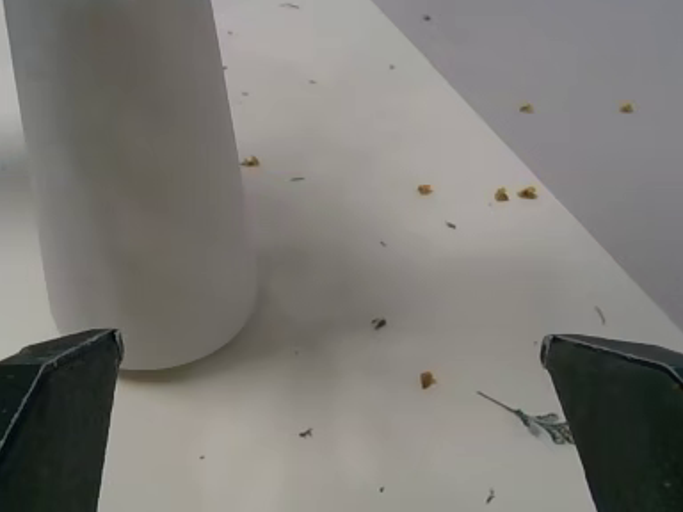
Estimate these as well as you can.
Operator: So how far away from us is the spot at [628, 328] in this picture (inches)?
Robot: approx. 11.6 inches
Operator: What is the distance between the spot at [443, 477] and the spot at [244, 381], measured point to point (inches)?
Robot: approx. 3.1 inches
Operator: Calculate the distance from the spot at [436, 47] to the spot at [612, 262]. I need it in inches.
Robot: approx. 9.1 inches
Operator: Estimate the distance from the camera to the spot at [260, 272]. I need it in inches.
Robot: approx. 11.7 inches
Operator: What's the depth to the spot at [244, 381] (inches)?
Robot: approx. 10.0 inches
Operator: What is the distance between the camera and the spot at [443, 477] (inches)?
Robot: approx. 9.2 inches
Operator: In this image, which is closer: the spot at [436, 47] or the spot at [612, 262]?
Robot: the spot at [612, 262]
